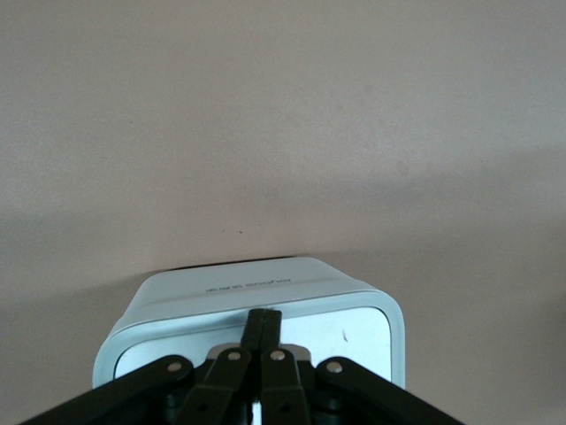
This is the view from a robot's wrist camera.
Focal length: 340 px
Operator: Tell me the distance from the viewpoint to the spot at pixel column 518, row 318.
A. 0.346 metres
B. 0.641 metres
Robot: A
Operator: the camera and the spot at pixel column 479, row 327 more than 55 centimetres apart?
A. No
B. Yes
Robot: A
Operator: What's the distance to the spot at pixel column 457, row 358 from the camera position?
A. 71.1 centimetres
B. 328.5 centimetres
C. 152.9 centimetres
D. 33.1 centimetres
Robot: D
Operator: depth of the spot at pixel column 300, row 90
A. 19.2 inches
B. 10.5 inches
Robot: B
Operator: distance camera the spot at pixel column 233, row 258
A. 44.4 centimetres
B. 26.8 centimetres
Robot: B
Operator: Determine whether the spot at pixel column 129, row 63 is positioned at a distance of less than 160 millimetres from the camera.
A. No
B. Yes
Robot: A
